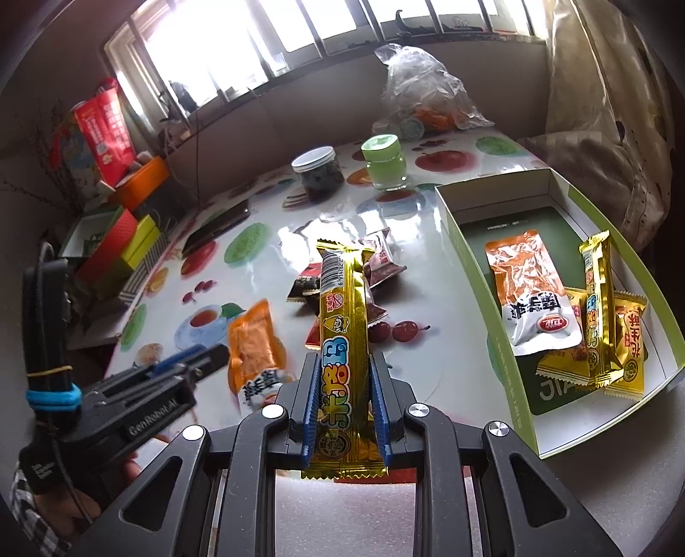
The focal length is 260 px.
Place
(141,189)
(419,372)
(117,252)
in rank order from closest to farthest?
(419,372) → (117,252) → (141,189)

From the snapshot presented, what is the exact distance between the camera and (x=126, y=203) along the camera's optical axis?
47.6 cm

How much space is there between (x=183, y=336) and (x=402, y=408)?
0.988 ft

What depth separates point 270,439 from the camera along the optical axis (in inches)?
2.75

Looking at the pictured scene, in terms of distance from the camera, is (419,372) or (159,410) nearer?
(159,410)

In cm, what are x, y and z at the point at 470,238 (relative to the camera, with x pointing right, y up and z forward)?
(12.0, 4.9, 22.2)

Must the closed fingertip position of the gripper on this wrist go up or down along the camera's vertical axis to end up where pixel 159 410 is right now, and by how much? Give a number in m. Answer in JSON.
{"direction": "down", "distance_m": 0.019}

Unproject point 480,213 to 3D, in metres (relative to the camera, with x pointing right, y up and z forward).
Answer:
(0.143, 0.081, 0.236)

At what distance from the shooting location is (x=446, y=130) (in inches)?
16.31

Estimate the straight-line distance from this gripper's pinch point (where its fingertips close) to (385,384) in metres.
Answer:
0.04

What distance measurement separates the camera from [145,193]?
1.686 feet

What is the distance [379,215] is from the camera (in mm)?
299

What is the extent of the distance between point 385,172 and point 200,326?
11.99 inches

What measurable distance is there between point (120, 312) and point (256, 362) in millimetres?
490

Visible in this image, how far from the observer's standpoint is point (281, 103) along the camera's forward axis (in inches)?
19.77

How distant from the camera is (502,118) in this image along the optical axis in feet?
1.50

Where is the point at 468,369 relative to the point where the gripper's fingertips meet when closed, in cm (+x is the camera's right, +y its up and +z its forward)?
(8.2, -1.5, 2.5)

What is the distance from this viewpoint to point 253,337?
0.23 m

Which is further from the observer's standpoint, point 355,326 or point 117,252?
point 117,252

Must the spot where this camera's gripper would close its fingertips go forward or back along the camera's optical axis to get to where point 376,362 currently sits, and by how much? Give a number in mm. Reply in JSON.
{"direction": "back", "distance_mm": 20}

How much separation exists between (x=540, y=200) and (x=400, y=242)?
17.2 centimetres

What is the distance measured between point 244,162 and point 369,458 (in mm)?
704

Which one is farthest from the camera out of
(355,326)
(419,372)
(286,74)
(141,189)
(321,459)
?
(141,189)

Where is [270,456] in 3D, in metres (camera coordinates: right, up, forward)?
(-0.021, -0.049, 0.065)

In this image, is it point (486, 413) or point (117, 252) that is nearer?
point (486, 413)

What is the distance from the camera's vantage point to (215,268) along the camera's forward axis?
0.36 meters

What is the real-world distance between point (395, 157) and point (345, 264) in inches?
9.45
